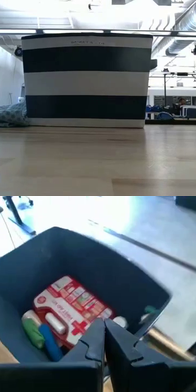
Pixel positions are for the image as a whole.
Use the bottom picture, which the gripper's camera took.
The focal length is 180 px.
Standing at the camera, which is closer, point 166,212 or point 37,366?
point 37,366

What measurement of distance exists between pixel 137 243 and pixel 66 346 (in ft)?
6.209

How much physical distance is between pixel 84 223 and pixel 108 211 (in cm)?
43.3

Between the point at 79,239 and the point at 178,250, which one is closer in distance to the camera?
the point at 79,239

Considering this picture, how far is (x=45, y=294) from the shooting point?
1.902 ft

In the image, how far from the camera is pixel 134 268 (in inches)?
16.31

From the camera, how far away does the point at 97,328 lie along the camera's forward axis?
0.294 feet

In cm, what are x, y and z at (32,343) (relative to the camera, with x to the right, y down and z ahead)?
(-17.0, 12.9, 45.1)

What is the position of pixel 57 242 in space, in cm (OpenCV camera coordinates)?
(-12.6, -16.0, 54.4)

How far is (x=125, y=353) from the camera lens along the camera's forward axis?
0.065 metres

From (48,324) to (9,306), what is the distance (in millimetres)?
124

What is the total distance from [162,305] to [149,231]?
2149 mm

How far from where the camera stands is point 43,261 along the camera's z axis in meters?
0.549

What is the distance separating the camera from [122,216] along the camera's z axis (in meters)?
2.521

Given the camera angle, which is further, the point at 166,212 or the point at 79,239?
the point at 166,212

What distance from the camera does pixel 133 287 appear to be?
1.440 feet

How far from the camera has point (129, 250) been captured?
2078 mm

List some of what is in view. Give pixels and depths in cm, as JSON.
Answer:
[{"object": "white bottle", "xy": [55, 323], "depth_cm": 51.6}, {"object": "blue cylinder", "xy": [49, 345], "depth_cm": 47.2}, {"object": "green cylinder", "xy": [32, 331], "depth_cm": 47.3}]
